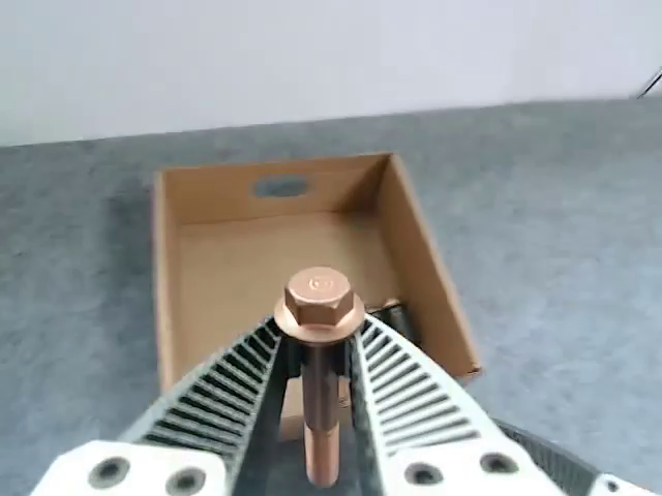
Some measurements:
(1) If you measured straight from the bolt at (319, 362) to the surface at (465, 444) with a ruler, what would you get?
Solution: About 4.8 cm, straight-line.
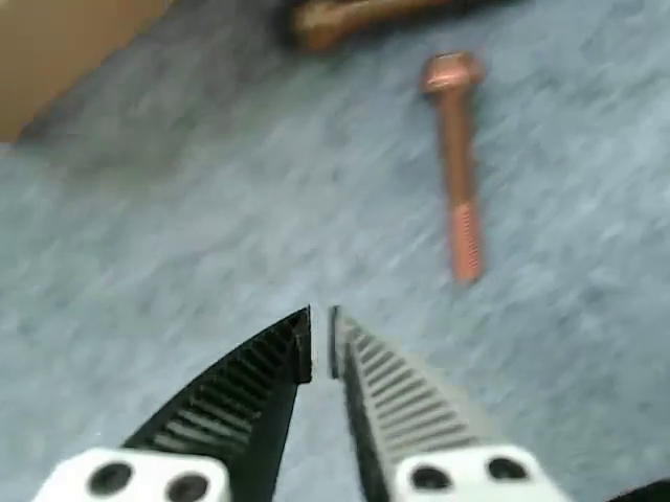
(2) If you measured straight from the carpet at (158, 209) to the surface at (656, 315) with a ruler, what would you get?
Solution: About 18.5 cm, straight-line.
